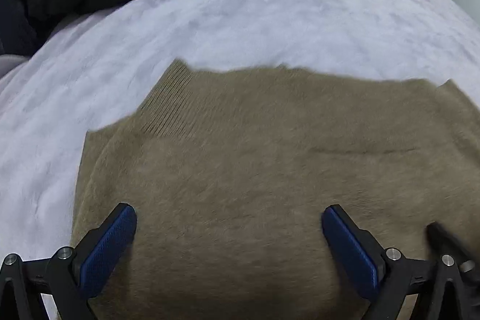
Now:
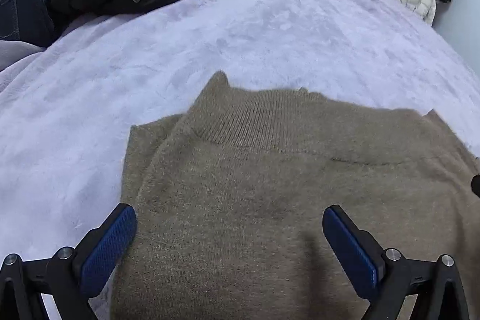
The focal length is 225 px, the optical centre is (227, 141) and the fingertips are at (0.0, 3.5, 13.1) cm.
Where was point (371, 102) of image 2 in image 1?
[373, 72]
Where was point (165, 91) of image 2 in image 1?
[129, 86]
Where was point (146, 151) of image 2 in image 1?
[96, 155]
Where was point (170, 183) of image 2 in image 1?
[114, 186]
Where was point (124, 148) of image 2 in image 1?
[80, 155]
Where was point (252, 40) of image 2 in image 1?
[227, 17]
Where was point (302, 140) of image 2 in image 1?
[273, 127]
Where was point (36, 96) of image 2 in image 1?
[18, 108]
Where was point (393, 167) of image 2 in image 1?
[401, 155]
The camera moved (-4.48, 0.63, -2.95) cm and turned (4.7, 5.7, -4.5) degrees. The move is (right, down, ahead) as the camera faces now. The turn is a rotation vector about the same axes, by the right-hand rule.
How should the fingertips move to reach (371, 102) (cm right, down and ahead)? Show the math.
Match in image 1: (373, 72)
Lens distortion: too large to triangulate
Depth ≈ 22.2 cm
Right of the camera ≈ 16.8 cm
Down from the camera ≈ -4.5 cm
From the fingertips = (right, down, depth) - fingertips = (16.8, -4.5, 22.2) - (0.0, 3.5, 13.1) = (16.8, -8.0, 9.1) cm
Would the fingertips close on that exact spot? no
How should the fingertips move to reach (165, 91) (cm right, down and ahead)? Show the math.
Match in image 1: (129, 86)
Lens distortion: too large to triangulate
Depth ≈ 21.2 cm
Right of the camera ≈ -6.1 cm
Down from the camera ≈ -4.9 cm
From the fingertips = (right, down, depth) - fingertips = (-6.1, -4.9, 21.2) - (0.0, 3.5, 13.1) = (-6.1, -8.4, 8.1) cm
Would the fingertips close on that exact spot? no
